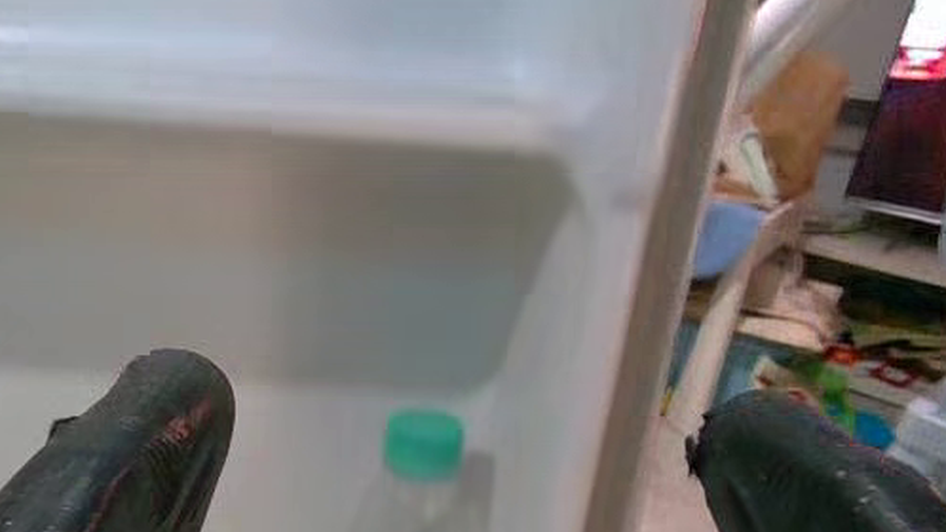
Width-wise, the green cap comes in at 2.9 centimetres.
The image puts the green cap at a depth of 28.4 centimetres.
